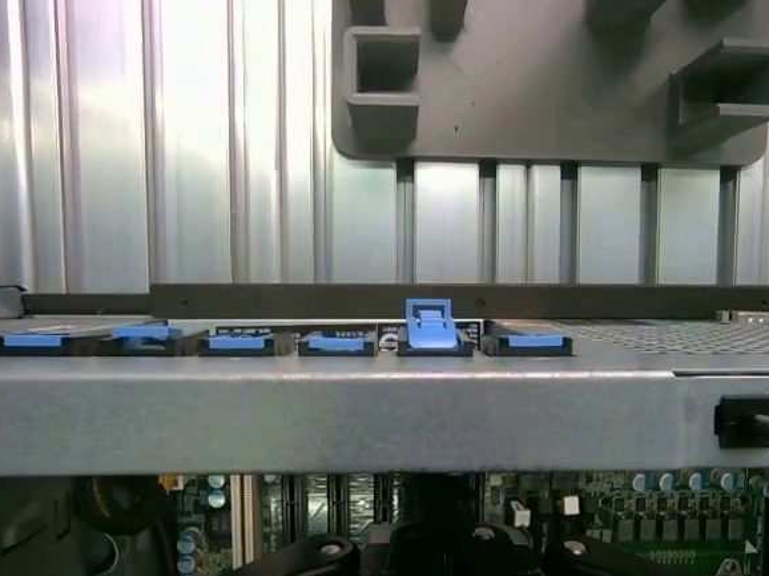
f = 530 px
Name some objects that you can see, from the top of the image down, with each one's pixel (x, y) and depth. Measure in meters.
blue plastic latch: [430, 322]; 0.122 m
blue plastic latch: [139, 331]; 0.107 m
blue plastic latch: [29, 339]; 0.104 m
blue plastic latch: [532, 341]; 0.108 m
blue plastic latch: [315, 342]; 0.106 m
blue plastic latch: [218, 342]; 0.106 m

